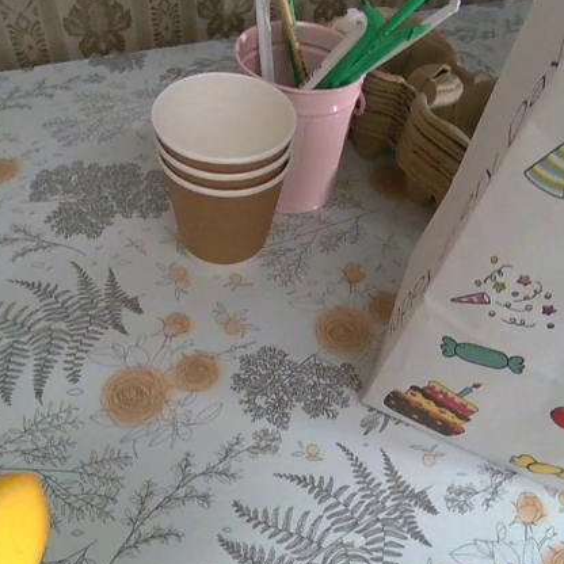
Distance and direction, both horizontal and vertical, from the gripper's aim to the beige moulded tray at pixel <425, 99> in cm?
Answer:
9.3 right / 3.4 up
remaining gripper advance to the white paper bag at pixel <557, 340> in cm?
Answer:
12.9
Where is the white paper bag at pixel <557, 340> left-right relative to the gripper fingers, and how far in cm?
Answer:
11.0 right
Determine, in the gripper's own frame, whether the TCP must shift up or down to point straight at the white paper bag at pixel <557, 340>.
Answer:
down
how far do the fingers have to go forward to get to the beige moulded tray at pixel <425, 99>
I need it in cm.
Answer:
36.1
